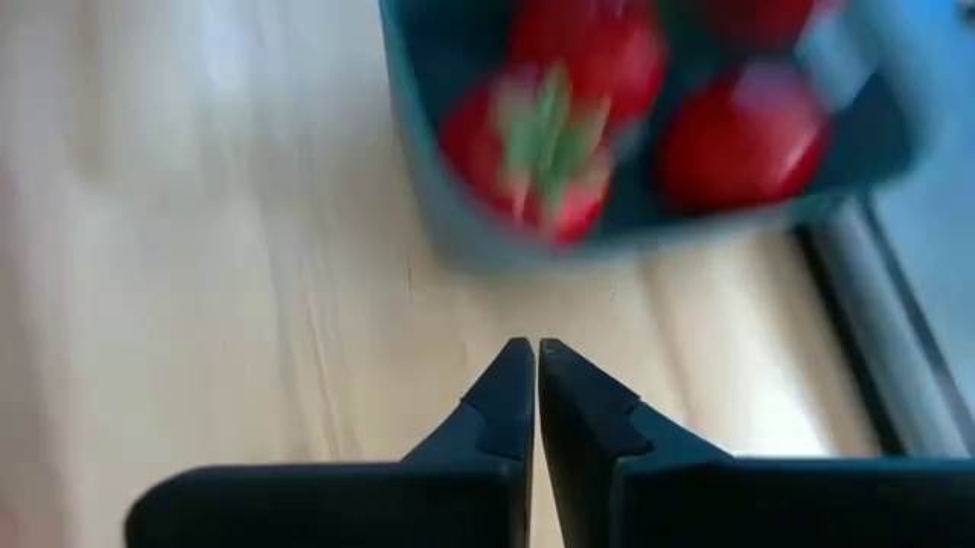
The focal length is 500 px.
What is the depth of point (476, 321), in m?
0.214
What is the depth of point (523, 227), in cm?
16.5
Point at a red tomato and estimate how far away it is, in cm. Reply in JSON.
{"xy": [747, 139], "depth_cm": 20.5}
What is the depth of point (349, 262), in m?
0.207
